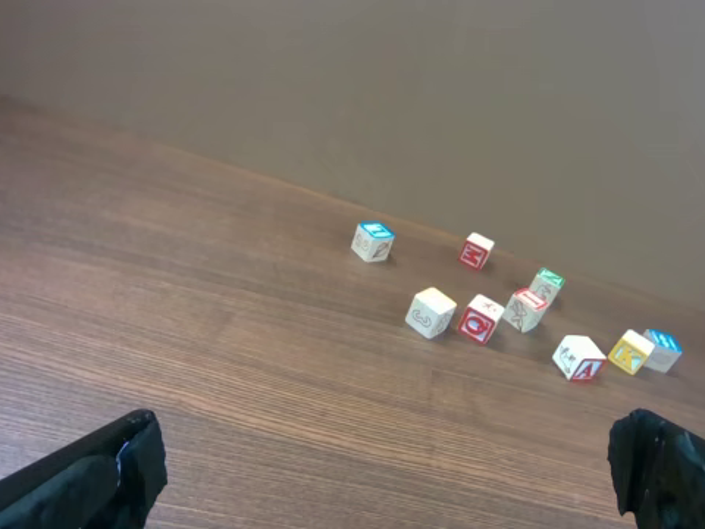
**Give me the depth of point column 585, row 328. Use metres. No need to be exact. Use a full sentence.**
The camera sees point column 585, row 328 at a depth of 0.51 m.

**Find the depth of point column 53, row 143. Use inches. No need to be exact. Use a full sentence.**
From the lens, point column 53, row 143 is about 21 in away.

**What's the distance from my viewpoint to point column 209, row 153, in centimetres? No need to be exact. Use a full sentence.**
Seen from the camera, point column 209, row 153 lies at a depth of 62 cm.

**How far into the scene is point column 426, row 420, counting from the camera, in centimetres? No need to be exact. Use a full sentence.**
From the viewpoint of this photo, point column 426, row 420 is 33 cm away.

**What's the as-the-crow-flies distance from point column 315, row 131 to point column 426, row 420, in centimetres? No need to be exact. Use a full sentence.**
Between point column 315, row 131 and point column 426, row 420, the distance is 39 cm.

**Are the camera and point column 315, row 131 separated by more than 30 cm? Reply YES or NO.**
YES

